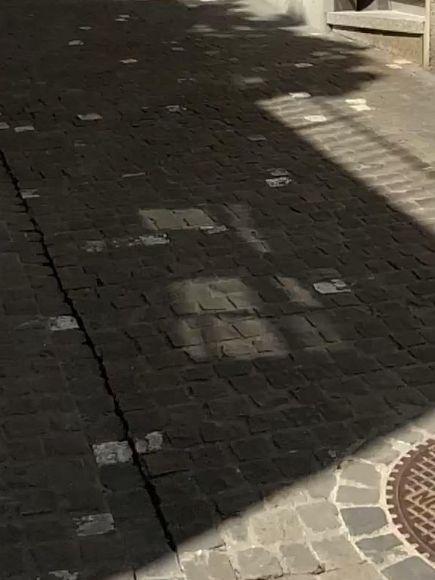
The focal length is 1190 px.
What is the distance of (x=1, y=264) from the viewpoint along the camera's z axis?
4020 mm

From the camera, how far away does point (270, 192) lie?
4.75 m

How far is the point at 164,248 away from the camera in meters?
4.18

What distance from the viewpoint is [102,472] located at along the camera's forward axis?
284cm

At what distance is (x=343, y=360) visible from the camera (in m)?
3.36

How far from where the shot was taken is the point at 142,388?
3222 millimetres

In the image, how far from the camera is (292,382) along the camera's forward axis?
127 inches
